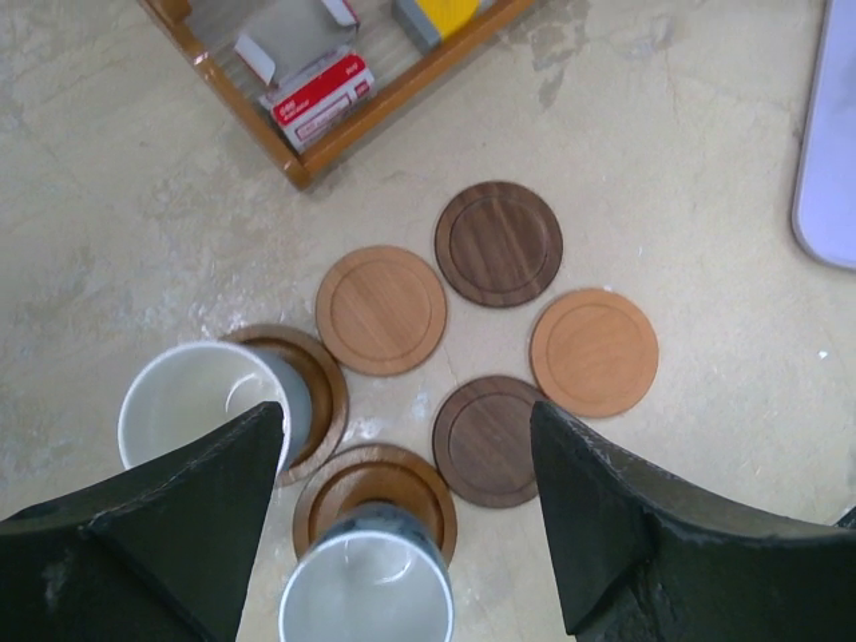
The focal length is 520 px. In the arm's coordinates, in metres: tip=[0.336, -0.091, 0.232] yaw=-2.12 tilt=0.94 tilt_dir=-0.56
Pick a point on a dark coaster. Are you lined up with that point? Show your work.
Dark coaster: pixel (483, 451)
Going straight down, the gripper lands at: (416, 396)
Gap right in the image ≈ 0.045 m
Gap up in the image ≈ -0.038 m
Image right, in the arm's axes = (cos(yaw), sin(yaw)) = (cos(-2.12), sin(-2.12)) = (-0.522, -0.853)
Image up, in the arm's axes = (-sin(yaw), cos(yaw)) = (0.853, -0.522)
Move = gap right * image right + gap up * image up = 0.045 * (-0.522, -0.853) + (-0.038) * (0.853, -0.522) = (-0.056, -0.019) m
Goal = tip + move = (0.336, -0.091) + (-0.056, -0.019) = (0.280, -0.110) m
Length of the move = sqrt((-0.056)^2 + (-0.019)^2) = 0.059 m
Lined up (within 0.02 m)? 0.059 >= 0.02, so no
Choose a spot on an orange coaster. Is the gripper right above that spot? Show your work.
Orange coaster: pixel (381, 300)
Going straight down, the gripper lands at: (416, 396)
Gap right in the image ≈ -0.024 m
Gap up in the image ≈ 0.066 m
Image right, in the arm's axes = (cos(yaw), sin(yaw)) = (cos(-2.12), sin(-2.12)) = (-0.522, -0.853)
Image up, in the arm's axes = (-sin(yaw), cos(yaw)) = (0.853, -0.522)
Move = gap right * image right + gap up * image up = -0.024 * (-0.522, -0.853) + 0.066 * (0.853, -0.522) = (0.069, -0.014) m
Goal = tip + move = (0.336, -0.091) + (0.069, -0.014) = (0.405, -0.105) m
Length of the move = sqrt(0.069^2 + (-0.014)^2) = 0.070 m
Lined up (within 0.02 m)? 0.070 >= 0.02, so no
